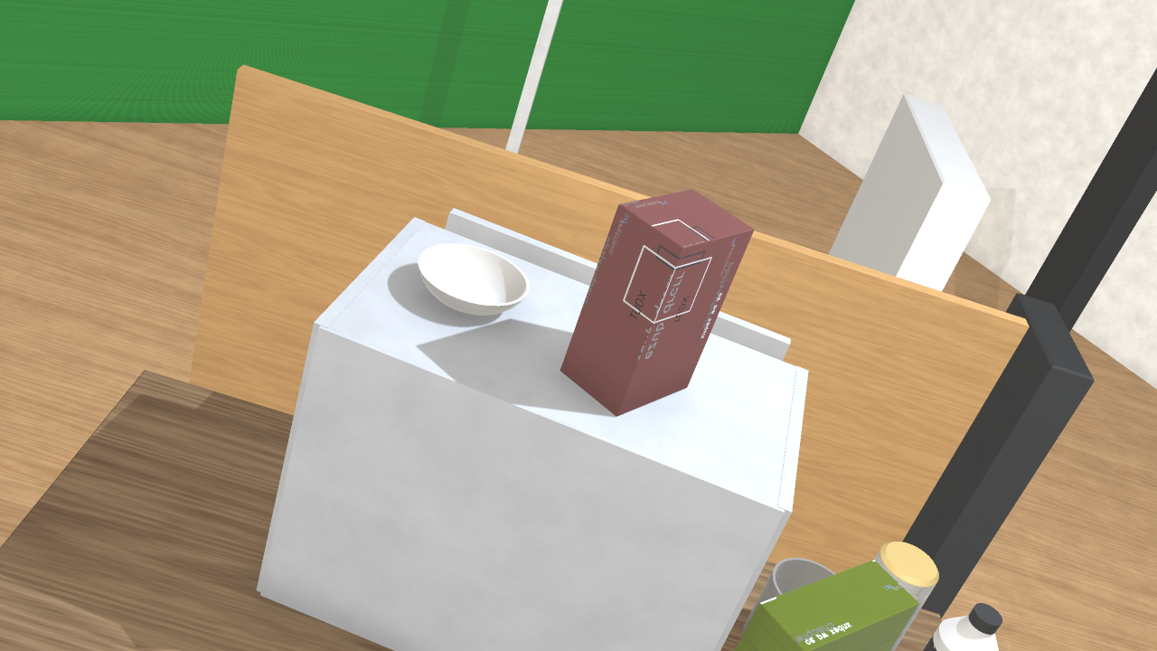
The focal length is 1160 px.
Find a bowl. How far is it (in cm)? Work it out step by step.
Location: (472, 278)
Edge pixels: (418, 262), (524, 297)
Span in the image = sqrt((524 - 418)^2 + (297 - 262)^2) = 112 px
Physical span ≈ 10.0 cm
Distance = focal length * physical span / span in the image = 1160 * 10.0 / 112 = 103.6 cm
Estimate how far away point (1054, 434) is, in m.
2.041
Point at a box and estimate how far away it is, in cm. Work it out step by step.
Location: (654, 298)
Edge pixels: (605, 407), (697, 192)
Span in the image = sqrt((697 - 605)^2 + (407 - 192)^2) = 234 px
Physical span ≈ 19.3 cm
Distance = focal length * physical span / span in the image = 1160 * 19.3 / 234 = 95.7 cm
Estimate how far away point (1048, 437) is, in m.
2.045
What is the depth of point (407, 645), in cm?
107.6
